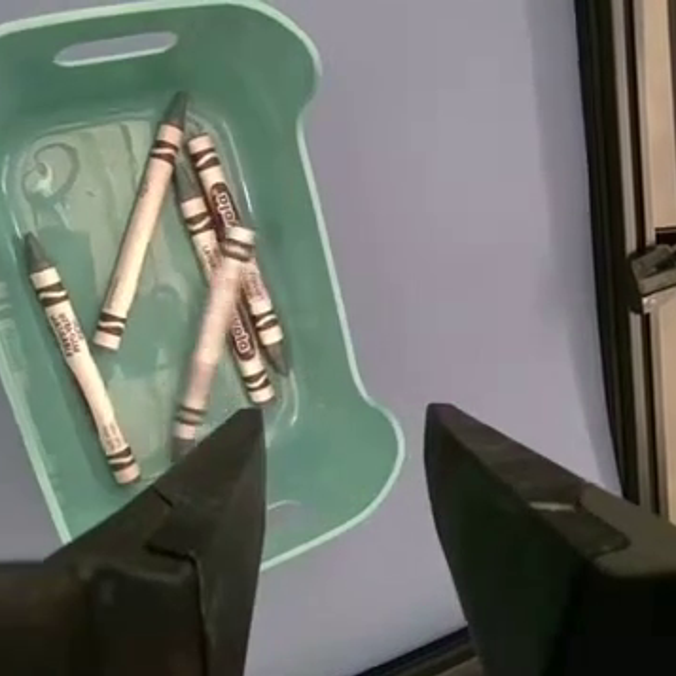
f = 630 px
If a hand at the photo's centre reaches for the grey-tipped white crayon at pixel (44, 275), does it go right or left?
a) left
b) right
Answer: a
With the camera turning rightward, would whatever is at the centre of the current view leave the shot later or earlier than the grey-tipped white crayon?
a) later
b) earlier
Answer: a
